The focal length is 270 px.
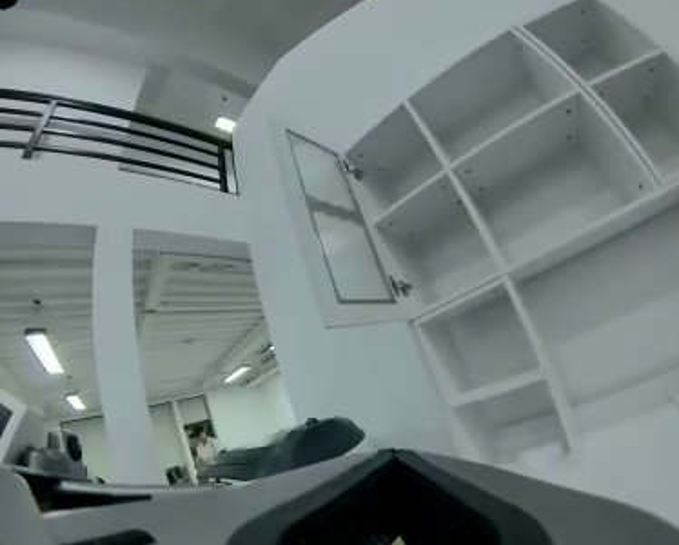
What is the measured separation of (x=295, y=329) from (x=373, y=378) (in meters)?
0.597

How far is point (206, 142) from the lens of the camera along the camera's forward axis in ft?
8.912

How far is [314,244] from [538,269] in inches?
23.12

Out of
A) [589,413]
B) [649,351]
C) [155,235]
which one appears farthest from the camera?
[155,235]

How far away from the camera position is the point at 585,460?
1.239 ft

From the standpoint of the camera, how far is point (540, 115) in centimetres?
54.5

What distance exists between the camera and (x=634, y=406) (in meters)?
0.431

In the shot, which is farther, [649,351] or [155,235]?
[155,235]

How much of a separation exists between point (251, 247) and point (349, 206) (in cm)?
135.0

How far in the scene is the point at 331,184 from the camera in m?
0.808

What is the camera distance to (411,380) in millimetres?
984

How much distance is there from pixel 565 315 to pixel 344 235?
2.235 ft

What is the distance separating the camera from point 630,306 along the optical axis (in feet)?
1.636

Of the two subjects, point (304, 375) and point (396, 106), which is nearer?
point (396, 106)

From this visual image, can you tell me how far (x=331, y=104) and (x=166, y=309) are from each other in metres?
2.633

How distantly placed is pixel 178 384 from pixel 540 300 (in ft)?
20.473

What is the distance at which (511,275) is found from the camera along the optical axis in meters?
0.573

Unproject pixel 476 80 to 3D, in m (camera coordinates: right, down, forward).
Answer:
(0.413, -0.655, 0.769)

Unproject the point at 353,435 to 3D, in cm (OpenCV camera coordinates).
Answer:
(3.1, 56.0, 84.8)

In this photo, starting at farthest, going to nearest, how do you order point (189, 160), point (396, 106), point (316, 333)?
1. point (189, 160)
2. point (316, 333)
3. point (396, 106)

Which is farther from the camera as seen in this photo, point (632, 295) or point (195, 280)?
point (195, 280)

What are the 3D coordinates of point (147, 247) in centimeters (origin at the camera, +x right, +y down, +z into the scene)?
(-130.8, -20.3, 178.2)

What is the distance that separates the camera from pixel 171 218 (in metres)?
1.806
